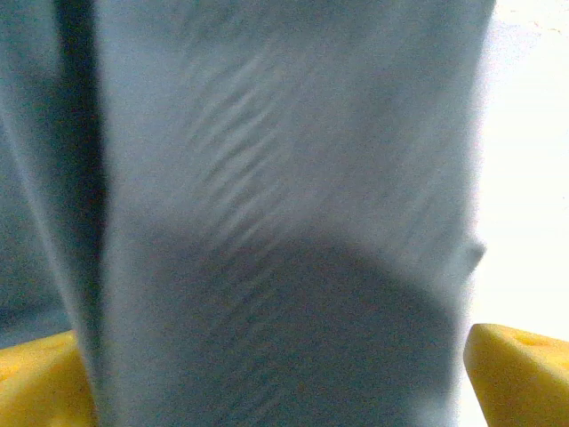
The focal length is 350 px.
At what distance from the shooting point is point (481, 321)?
0.16 metres

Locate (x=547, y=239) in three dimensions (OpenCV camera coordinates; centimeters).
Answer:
(14.1, 1.4, 18.6)

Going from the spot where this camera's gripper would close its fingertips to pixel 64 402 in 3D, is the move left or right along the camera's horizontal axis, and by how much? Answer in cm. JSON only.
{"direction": "left", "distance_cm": 4.9}

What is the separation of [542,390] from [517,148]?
19.6 cm

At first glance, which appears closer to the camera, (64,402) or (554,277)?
(64,402)

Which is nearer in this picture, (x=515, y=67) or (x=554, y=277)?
(x=554, y=277)

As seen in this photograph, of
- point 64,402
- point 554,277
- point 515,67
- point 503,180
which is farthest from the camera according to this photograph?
point 515,67

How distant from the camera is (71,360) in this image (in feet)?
0.25

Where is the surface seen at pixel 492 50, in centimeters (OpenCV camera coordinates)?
(16.5, -12.9, 27.4)

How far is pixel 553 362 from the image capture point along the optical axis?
6.9cm

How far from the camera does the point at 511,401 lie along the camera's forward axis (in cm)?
7.7

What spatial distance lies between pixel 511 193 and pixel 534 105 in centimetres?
8.7

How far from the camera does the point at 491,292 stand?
0.554 ft

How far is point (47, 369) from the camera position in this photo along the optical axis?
0.229 ft

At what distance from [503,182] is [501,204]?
0.02m

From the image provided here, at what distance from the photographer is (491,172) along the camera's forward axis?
0.686 feet

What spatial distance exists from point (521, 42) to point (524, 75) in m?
0.04

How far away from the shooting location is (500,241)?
0.604 ft

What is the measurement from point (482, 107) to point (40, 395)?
273 mm

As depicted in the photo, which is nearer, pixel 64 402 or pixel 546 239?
pixel 64 402

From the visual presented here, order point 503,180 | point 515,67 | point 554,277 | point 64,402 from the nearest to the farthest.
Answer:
point 64,402, point 554,277, point 503,180, point 515,67

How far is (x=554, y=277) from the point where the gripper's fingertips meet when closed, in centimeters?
15.7

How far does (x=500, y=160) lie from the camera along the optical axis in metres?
0.21

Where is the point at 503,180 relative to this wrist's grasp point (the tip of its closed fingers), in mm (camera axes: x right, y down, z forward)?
(128, -54, 112)

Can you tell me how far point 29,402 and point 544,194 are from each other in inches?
9.68

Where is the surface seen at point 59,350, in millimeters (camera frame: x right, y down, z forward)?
(-50, 30, 76)
